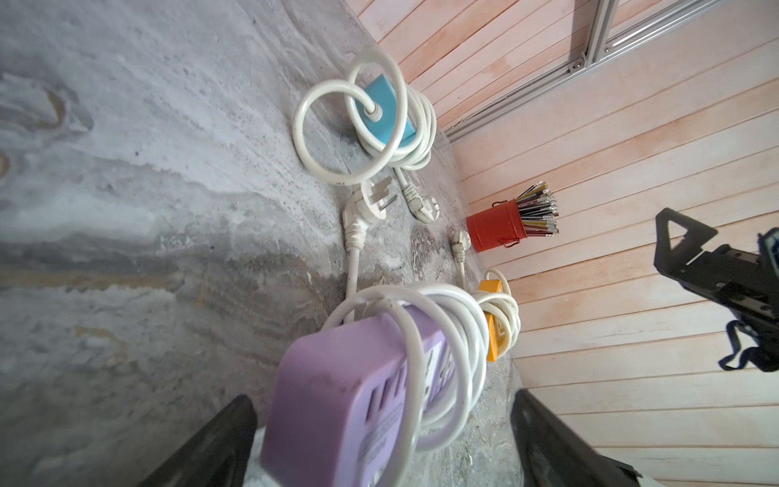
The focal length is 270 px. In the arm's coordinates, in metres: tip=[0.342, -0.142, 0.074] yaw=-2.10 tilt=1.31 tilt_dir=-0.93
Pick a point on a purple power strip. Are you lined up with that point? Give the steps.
Purple power strip: at (339, 391)
Where the gripper would land if lowered vertically: (382, 403)
Offset right in the image: about -0.021 m
Offset up in the image: about 0.000 m
Image right, in the arm's axes = (cos(yaw), sin(yaw)) = (cos(-2.10), sin(-2.10)) = (-0.505, -0.863)
Image up, in the arm's axes = (-sin(yaw), cos(yaw)) = (0.863, -0.505)
Move = offset right * image right + offset up * image up = -0.021 * (-0.505, -0.863) + 0.000 * (0.863, -0.505) = (0.011, 0.018) m
Goal = tip + move = (0.342, -0.142) + (0.011, 0.018) = (0.353, -0.124) m
Distance to move = sqrt(0.011^2 + 0.018^2) = 0.021 m
Lined up (within 0.02 m)? 0.021 >= 0.02, so no
